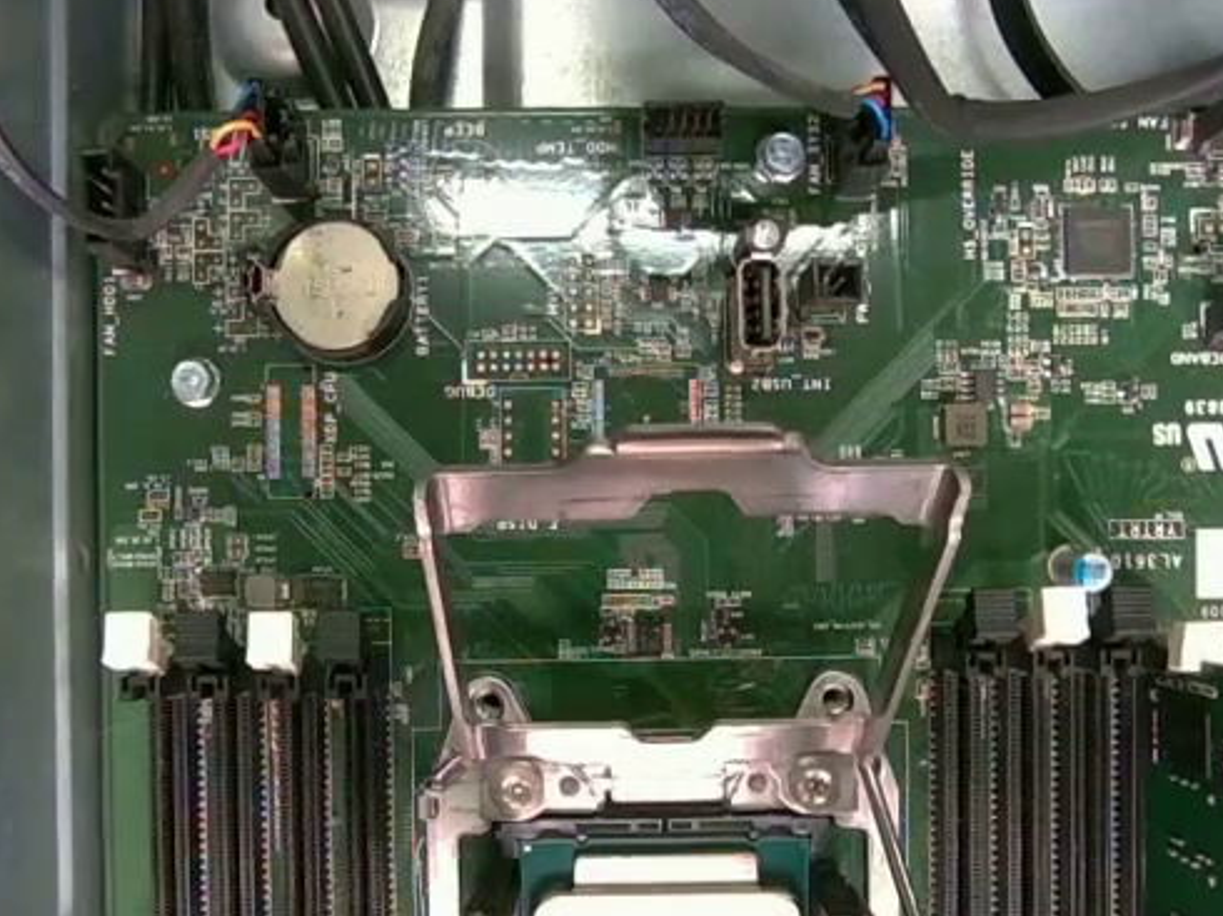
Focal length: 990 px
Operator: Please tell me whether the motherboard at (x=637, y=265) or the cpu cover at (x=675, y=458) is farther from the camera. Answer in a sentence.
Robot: Between the cpu cover at (x=675, y=458) and the motherboard at (x=637, y=265), the one that lies farther from the camera is the motherboard.
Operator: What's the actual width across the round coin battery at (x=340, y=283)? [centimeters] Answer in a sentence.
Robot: The true width of the round coin battery at (x=340, y=283) is 2.3 centimeters.
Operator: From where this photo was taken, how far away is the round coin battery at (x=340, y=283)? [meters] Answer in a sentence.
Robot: The distance between the lens and the round coin battery at (x=340, y=283) is 0.153 meters.
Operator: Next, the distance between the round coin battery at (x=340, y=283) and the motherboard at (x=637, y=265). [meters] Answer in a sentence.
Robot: The segment joining the round coin battery at (x=340, y=283) and the motherboard at (x=637, y=265) has a length of 0.047 meters.
